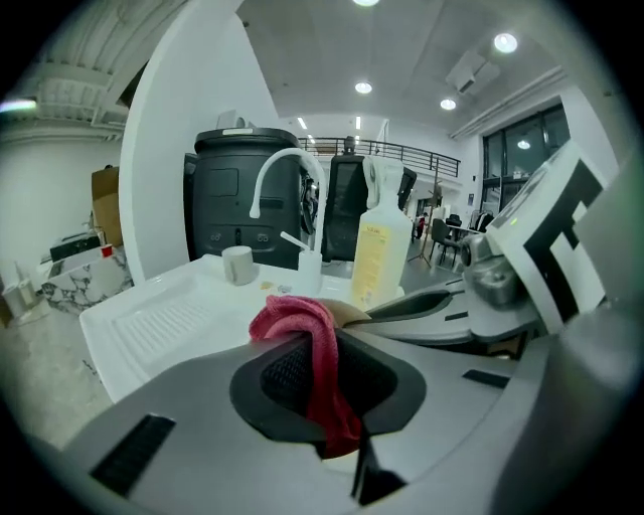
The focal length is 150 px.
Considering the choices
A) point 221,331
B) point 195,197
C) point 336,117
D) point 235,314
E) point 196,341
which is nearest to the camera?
point 196,341

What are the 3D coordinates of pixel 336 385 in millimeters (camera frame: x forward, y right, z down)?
(90, 9, 94)

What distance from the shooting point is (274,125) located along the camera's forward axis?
2.483 m

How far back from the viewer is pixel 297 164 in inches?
27.05

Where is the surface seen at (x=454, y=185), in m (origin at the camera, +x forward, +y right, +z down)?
(3.878, 4.309, -2.373)

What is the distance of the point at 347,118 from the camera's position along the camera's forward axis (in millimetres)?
3906

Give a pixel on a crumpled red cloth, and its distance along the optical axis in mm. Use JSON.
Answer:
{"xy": [298, 318], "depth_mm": 100}

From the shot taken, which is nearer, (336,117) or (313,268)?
(313,268)

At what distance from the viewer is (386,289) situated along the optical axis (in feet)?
1.053

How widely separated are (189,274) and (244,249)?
8.98 inches

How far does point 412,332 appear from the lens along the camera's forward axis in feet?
0.266

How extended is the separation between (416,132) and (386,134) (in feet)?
3.307

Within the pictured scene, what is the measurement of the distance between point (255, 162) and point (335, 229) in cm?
58.4

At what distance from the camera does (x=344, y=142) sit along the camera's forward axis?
15.253ft

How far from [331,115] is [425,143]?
3.226m

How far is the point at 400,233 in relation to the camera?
0.932ft

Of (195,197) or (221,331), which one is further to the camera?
(195,197)

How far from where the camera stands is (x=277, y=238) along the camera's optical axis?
72.1 centimetres
